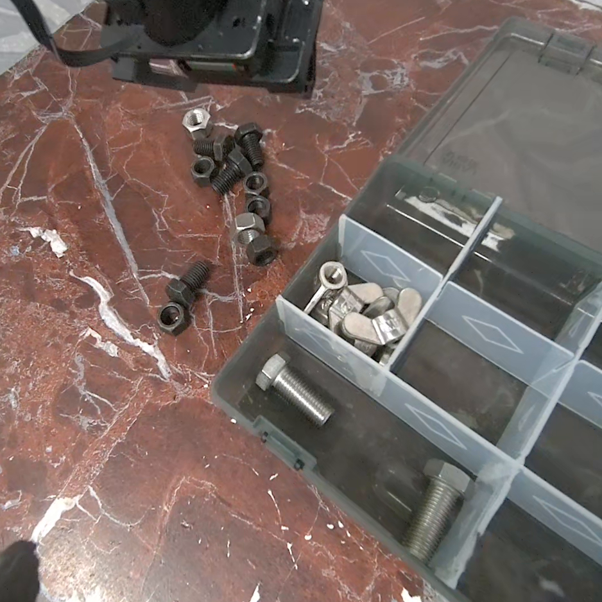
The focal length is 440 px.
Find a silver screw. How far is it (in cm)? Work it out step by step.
Pixel: (279, 379)
Edges: (264, 364), (324, 424)
Span in pixels = √((324 - 264)² + (424 - 364)²) = 85 px
Real span ≈ 5.0 cm
Distance from the camera = focal length · real span / span in pixels = 440 · 5.0 / 85 = 25.9 cm
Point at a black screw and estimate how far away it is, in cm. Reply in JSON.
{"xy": [249, 133], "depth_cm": 36.3}
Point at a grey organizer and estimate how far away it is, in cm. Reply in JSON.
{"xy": [515, 387], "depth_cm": 27.1}
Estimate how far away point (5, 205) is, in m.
0.399
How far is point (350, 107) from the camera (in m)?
0.382
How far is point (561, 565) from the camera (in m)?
0.233
